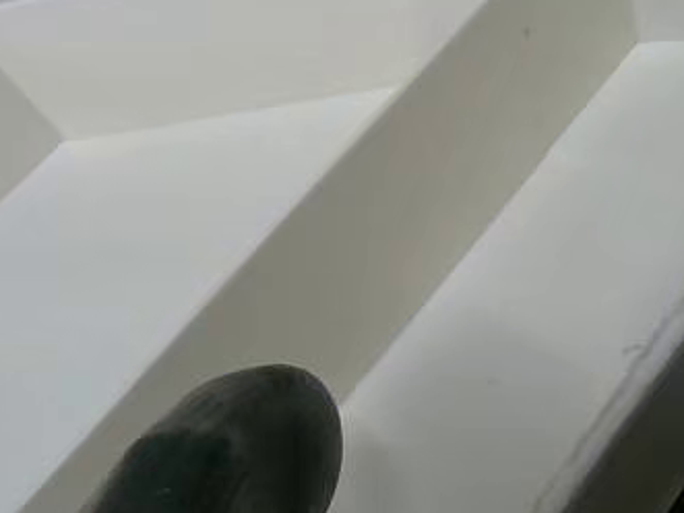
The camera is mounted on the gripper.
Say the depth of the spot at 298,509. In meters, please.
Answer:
It's about 0.086 meters away.
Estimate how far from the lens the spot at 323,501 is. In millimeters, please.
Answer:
I'd say 94 millimeters.
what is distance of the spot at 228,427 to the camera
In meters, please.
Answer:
Somewhere near 0.076 meters.
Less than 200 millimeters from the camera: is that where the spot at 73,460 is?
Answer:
yep
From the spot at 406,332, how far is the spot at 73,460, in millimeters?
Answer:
Looks like 57 millimeters.
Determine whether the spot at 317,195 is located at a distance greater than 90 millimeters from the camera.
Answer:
yep
